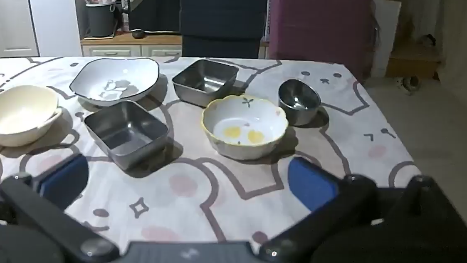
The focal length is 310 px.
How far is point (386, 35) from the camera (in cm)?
209.4
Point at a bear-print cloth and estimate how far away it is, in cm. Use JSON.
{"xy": [189, 204], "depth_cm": 34.6}
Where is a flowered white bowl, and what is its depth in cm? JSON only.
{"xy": [243, 127], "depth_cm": 48.8}
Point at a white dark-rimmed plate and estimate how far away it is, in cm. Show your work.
Position in the image: (114, 80)
Edges: (70, 83), (156, 83)
Size in pixels = 156 - 70 = 86 px
Physical size ≈ 18.2 cm
Distance = focal length * physical size / size in pixels = 310 * 18.2 / 86 = 65.6 cm
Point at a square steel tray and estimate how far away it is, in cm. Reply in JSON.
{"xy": [127, 131], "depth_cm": 48.7}
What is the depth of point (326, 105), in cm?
53.9
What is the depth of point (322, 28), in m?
1.951
